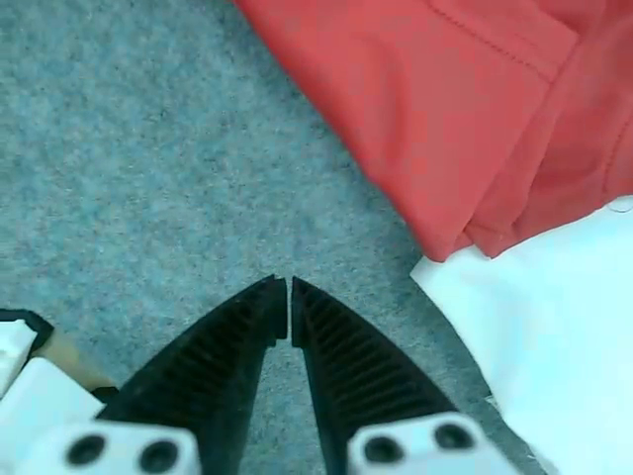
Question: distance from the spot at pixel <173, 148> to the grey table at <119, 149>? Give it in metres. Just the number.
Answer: 0.020

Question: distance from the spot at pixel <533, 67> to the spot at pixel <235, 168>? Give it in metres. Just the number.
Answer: 0.112

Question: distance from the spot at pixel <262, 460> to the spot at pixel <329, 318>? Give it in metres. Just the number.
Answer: 0.157

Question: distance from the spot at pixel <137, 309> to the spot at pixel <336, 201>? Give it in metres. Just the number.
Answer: 0.098

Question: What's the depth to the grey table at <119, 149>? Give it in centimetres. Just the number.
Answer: 17.0

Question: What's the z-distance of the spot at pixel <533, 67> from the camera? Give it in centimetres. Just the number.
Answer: 15.2

